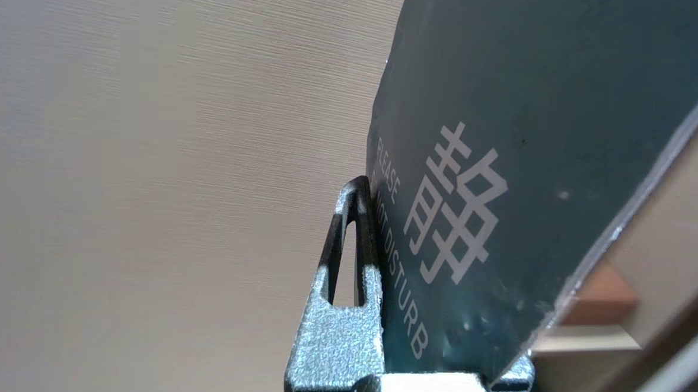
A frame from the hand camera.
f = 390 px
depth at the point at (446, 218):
7.4 cm
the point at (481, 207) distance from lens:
6.5 cm
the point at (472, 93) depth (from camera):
7.2 cm
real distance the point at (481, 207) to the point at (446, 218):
1.0 cm
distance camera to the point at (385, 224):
10.3 cm
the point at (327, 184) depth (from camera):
16.2 cm
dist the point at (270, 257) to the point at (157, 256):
4.9 cm
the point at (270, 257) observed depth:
17.7 cm
